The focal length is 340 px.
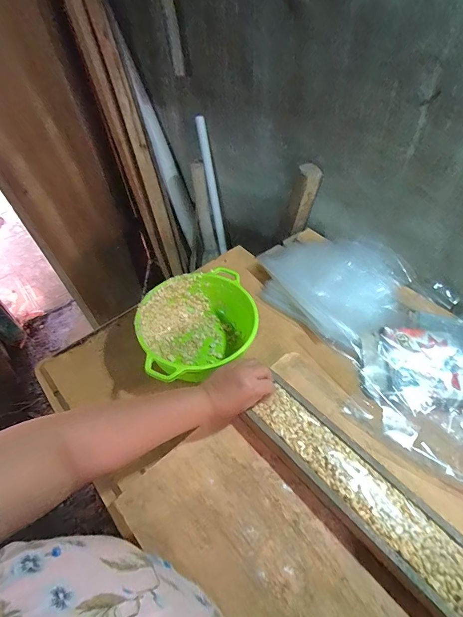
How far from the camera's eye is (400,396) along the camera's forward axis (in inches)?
22.69

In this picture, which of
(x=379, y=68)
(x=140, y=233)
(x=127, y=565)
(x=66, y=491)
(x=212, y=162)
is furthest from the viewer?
(x=140, y=233)

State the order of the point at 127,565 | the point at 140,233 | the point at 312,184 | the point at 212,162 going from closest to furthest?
the point at 127,565 < the point at 312,184 < the point at 212,162 < the point at 140,233

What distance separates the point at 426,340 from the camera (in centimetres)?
62.8

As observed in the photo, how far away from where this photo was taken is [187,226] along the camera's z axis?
1409mm

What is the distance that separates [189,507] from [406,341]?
0.46 metres

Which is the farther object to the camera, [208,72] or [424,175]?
[208,72]

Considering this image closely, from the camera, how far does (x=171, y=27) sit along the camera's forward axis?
859mm

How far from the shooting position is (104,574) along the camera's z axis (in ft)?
0.83

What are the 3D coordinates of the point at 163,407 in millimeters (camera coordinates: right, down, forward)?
(-88, 128, 442)

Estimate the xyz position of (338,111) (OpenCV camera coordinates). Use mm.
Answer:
(215, -396, 690)

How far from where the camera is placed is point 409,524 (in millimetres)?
432

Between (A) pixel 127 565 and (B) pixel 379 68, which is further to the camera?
(B) pixel 379 68

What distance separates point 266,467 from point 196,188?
1011 mm

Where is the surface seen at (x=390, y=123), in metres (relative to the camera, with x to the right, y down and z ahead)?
(0.289, -0.337, 0.624)

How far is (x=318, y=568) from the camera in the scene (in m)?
0.44

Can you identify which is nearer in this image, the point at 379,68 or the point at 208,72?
the point at 379,68

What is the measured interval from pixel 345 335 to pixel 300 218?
381 mm

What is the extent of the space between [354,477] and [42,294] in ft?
6.93

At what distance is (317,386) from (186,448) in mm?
245

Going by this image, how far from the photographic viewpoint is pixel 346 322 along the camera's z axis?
0.68 m

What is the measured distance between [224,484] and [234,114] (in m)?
0.93

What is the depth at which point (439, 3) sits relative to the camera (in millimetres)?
481
